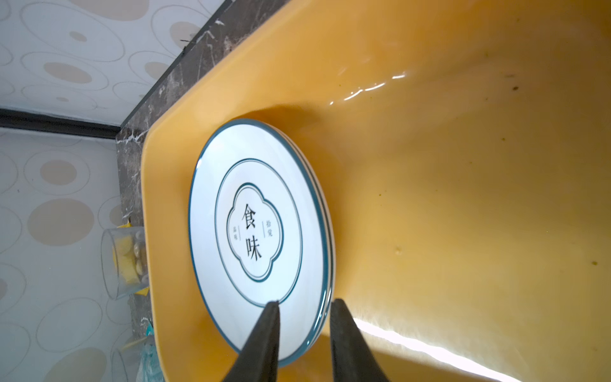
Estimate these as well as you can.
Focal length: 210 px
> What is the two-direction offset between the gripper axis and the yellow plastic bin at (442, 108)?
right by 8.0 cm / up by 7.1 cm
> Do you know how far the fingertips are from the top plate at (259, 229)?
11.0 cm
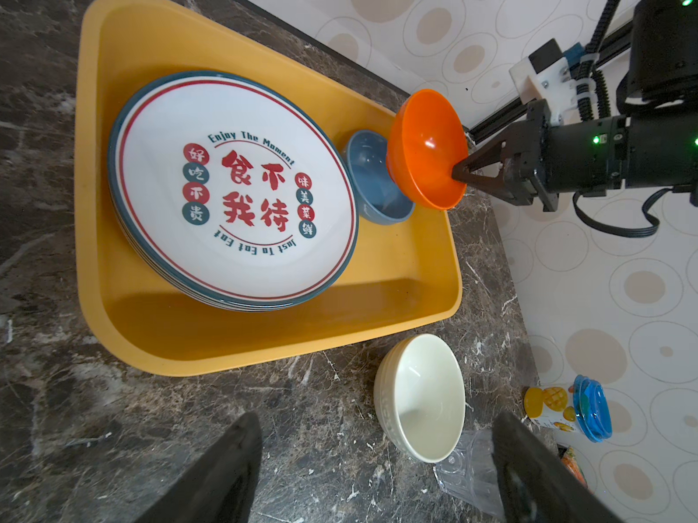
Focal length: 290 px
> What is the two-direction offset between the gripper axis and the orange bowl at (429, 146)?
right by 6.5 cm / up by 4.7 cm
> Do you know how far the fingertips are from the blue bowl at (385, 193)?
35.7 cm
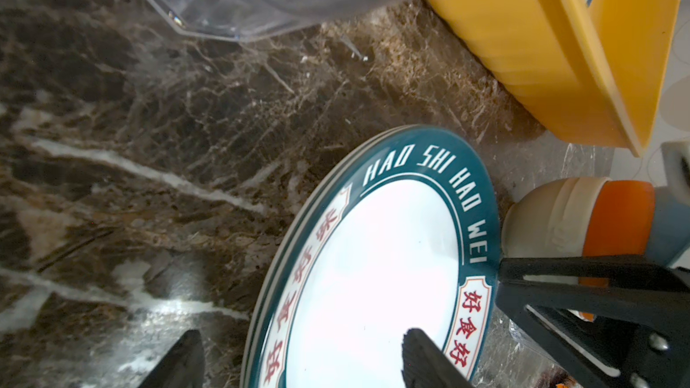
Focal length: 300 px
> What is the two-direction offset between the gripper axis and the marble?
left by 6.1 cm / up by 5.0 cm
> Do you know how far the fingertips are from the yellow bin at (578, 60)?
19.6 cm
